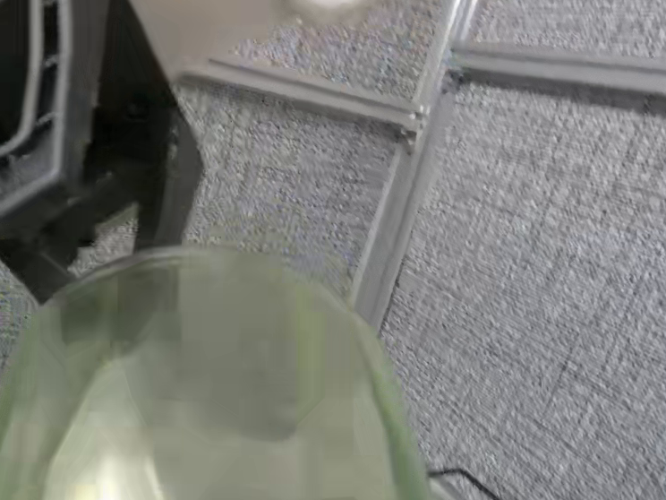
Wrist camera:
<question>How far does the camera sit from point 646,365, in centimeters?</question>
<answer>It's about 68.3 centimeters away.</answer>
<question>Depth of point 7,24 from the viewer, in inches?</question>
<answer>Estimated at 5.0 inches.</answer>
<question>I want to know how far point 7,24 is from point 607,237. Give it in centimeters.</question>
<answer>Roughly 69.6 centimeters.</answer>
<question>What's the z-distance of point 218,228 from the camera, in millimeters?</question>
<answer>Roughly 811 millimeters.</answer>
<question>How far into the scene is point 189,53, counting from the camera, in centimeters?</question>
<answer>Depth: 17.6 centimeters.</answer>
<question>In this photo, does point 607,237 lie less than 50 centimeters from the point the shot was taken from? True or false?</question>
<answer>false</answer>
